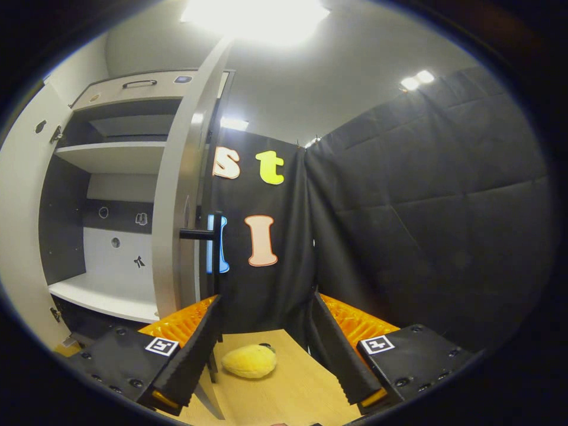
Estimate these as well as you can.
- Euclidean pixel (278, 305)–pixel (313, 194) (cm): 76.7
- pixel (288, 220)–pixel (171, 151) distance (cm): 98.5
- camera-to-pixel (313, 194) distance (cm): 114.4
- depth to pixel (293, 218) (cm): 109.8
- est. distance pixel (224, 165) to pixel (291, 87) (cm): 129.2
- pixel (291, 87) distance from lens (cm): 147.9
- viewer distance to pixel (278, 305) (cm): 92.8
